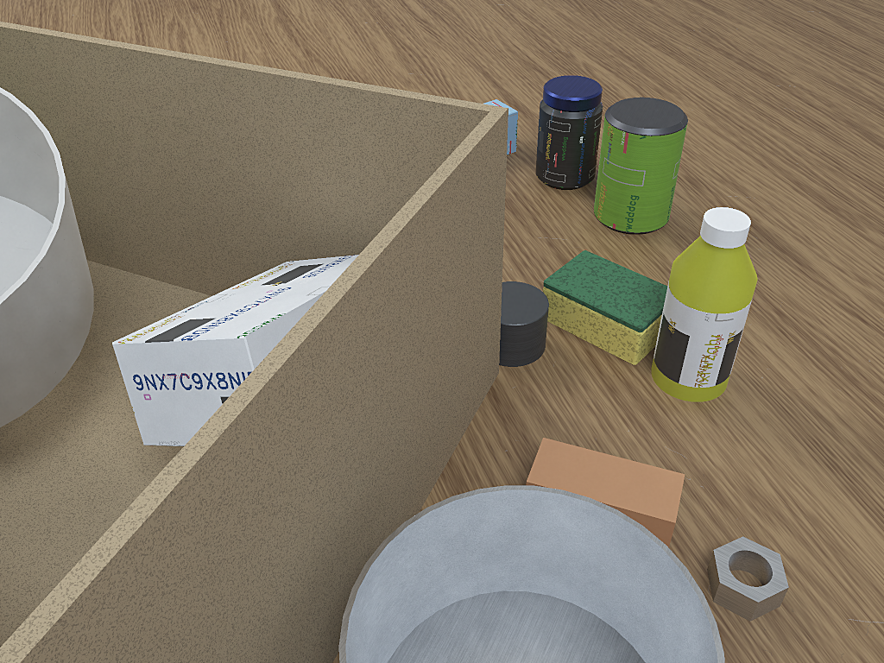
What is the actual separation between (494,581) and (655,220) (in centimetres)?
42.4

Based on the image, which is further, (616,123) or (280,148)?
(616,123)

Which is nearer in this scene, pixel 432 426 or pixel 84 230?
pixel 432 426

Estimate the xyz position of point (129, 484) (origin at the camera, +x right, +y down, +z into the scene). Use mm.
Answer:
(-212, 104, 549)

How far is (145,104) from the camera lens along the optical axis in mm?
604

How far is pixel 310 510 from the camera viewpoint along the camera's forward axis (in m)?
0.374

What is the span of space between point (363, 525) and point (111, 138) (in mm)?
394

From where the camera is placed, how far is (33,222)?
55.2 cm

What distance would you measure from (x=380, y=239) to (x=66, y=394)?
0.362m

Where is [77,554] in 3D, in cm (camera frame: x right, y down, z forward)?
(-22.9, 14.0, 50.7)

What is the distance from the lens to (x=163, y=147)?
24.53 inches

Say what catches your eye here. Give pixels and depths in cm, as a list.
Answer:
- bottle (705,309): 54.9 cm
- nut (754,565): 48.5 cm

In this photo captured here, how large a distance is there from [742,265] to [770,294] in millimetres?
184

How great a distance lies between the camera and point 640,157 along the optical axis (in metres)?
0.722

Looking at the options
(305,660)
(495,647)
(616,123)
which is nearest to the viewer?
(305,660)

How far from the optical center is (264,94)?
55.1 centimetres

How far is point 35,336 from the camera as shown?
0.449m

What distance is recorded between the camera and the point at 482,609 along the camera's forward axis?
471mm
